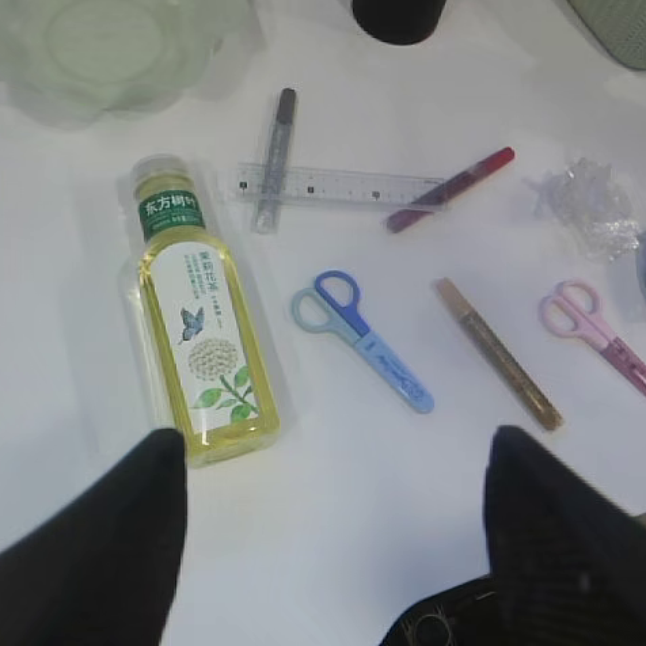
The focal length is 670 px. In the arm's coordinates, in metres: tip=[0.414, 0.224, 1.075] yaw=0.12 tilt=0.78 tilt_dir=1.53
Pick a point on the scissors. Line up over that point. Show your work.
Scissors: pixel (344, 320)
Where the gripper would land: (245, 547)
Gap right in the picture: about 0.059 m
Gap up in the picture: about 0.149 m
Picture right, in the arm's axes = (cos(yaw), sin(yaw)) = (cos(0.12), sin(0.12)) = (0.993, 0.120)
Picture up, in the arm's axes = (-sin(yaw), cos(yaw)) = (-0.120, 0.993)
Move = gap right * picture right + gap up * picture up = 0.059 * (0.993, 0.120) + 0.149 * (-0.120, 0.993) = (0.041, 0.155) m
New position = tip + move = (0.414, 0.224) + (0.041, 0.155) = (0.455, 0.379) m
Distance to move = sqrt(0.041^2 + 0.155^2) = 0.160 m
Already lined up (within 0.02 m)? 0.160 >= 0.02, so no
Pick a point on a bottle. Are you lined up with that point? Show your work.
Bottle: pixel (220, 395)
Where the gripper would land: (245, 547)
Gap right in the picture: about -0.022 m
Gap up in the picture: about 0.077 m
Picture right, in the arm's axes = (cos(yaw), sin(yaw)) = (cos(0.12), sin(0.12)) = (0.993, 0.120)
Picture up, in the arm's axes = (-sin(yaw), cos(yaw)) = (-0.120, 0.993)
Move = gap right * picture right + gap up * picture up = -0.022 * (0.993, 0.120) + 0.077 * (-0.120, 0.993) = (-0.031, 0.074) m
New position = tip + move = (0.414, 0.224) + (-0.031, 0.074) = (0.383, 0.298) m
Distance to move = sqrt((-0.031)^2 + 0.074^2) = 0.080 m
Lined up (within 0.02 m)? 0.080 >= 0.02, so no
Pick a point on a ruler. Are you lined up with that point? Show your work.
Ruler: pixel (304, 185)
Where the gripper would land: (245, 547)
Gap right in the picture: about 0.029 m
Gap up in the picture: about 0.257 m
Picture right, in the arm's axes = (cos(yaw), sin(yaw)) = (cos(0.12), sin(0.12)) = (0.993, 0.120)
Picture up, in the arm's axes = (-sin(yaw), cos(yaw)) = (-0.120, 0.993)
Move = gap right * picture right + gap up * picture up = 0.029 * (0.993, 0.120) + 0.257 * (-0.120, 0.993) = (-0.002, 0.259) m
New position = tip + move = (0.414, 0.224) + (-0.002, 0.259) = (0.412, 0.483) m
Distance to move = sqrt((-0.002)^2 + 0.259^2) = 0.259 m
Lined up (within 0.02 m)? 0.259 >= 0.02, so no
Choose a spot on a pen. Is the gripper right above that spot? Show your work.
Pen: pixel (497, 354)
Where the gripper would land: (245, 547)
Gap right in the picture: about 0.168 m
Gap up in the picture: about 0.129 m
Picture right, in the arm's axes = (cos(yaw), sin(yaw)) = (cos(0.12), sin(0.12)) = (0.993, 0.120)
Picture up, in the arm's axes = (-sin(yaw), cos(yaw)) = (-0.120, 0.993)
Move = gap right * picture right + gap up * picture up = 0.168 * (0.993, 0.120) + 0.129 * (-0.120, 0.993) = (0.151, 0.148) m
New position = tip + move = (0.414, 0.224) + (0.151, 0.148) = (0.565, 0.372) m
Distance to move = sqrt(0.151^2 + 0.148^2) = 0.211 m
Lined up (within 0.02 m)? 0.211 >= 0.02, so no
